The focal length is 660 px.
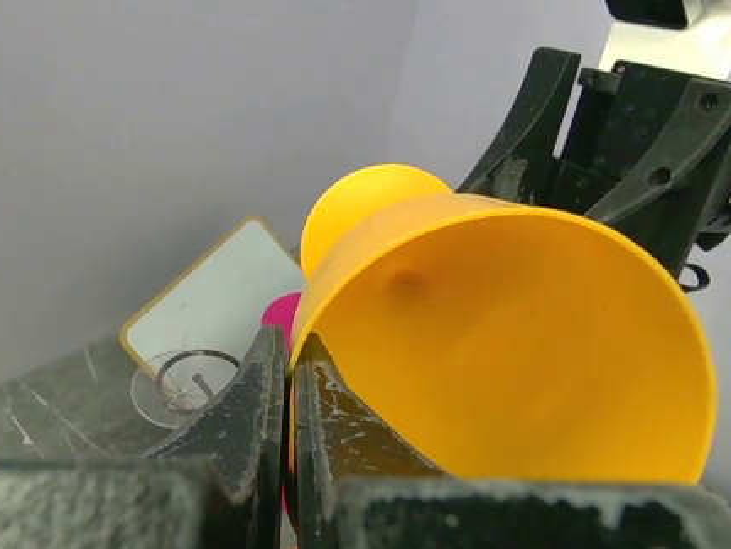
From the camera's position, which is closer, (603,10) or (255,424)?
(255,424)

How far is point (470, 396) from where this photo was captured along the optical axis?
19.6 cm

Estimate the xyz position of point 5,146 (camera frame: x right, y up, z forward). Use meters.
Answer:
(-0.343, 0.123, 0.596)

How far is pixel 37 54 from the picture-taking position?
1.878 feet

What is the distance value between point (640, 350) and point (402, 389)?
7.1cm

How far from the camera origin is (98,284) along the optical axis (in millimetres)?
790

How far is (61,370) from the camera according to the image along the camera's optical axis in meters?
0.793

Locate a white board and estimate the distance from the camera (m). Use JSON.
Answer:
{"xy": [218, 298], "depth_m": 0.792}

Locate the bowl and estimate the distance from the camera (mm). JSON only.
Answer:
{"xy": [520, 342], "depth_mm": 188}

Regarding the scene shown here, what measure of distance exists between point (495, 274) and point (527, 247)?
1.7cm

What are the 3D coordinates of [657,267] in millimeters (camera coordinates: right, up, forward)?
(56, 1, 134)

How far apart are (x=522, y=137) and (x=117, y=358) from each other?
67.0 centimetres

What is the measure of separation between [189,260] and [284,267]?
133 mm

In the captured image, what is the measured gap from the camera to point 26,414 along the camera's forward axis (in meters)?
0.732

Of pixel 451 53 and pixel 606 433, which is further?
pixel 451 53

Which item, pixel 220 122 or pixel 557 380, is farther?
pixel 220 122

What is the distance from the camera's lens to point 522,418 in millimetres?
184

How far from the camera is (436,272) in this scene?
0.666 feet

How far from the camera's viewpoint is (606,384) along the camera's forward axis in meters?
0.163
